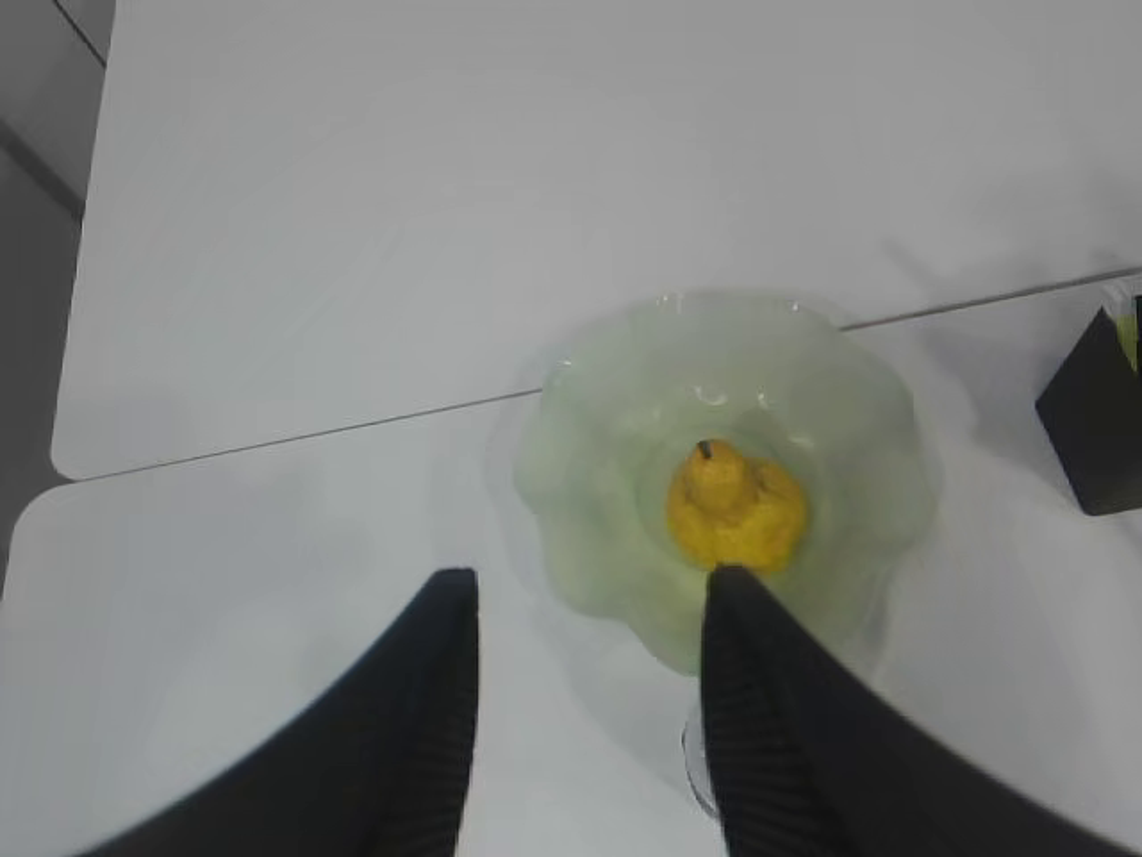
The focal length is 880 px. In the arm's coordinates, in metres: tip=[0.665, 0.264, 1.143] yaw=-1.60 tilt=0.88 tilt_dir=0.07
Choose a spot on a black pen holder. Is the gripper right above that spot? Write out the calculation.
Black pen holder: pixel (1089, 406)
Spot straight below the gripper: (658, 823)
Offset right in the picture ≈ 0.229 m
Offset up in the picture ≈ 0.191 m
Picture right, in the arm's axes = (cos(yaw), sin(yaw)) = (cos(-1.60), sin(-1.60)) = (-0.029, -1.000)
Picture up, in the arm's axes = (-sin(yaw), cos(yaw)) = (1.000, -0.029)
Move = offset right * picture right + offset up * picture up = 0.229 * (-0.029, -1.000) + 0.191 * (1.000, -0.029) = (0.184, -0.235) m
New position = tip + move = (0.665, 0.264) + (0.184, -0.235) = (0.849, 0.029) m
Distance to move = sqrt(0.184^2 + (-0.235)^2) = 0.298 m
Lined up (within 0.02 m)? 0.298 >= 0.02, so no
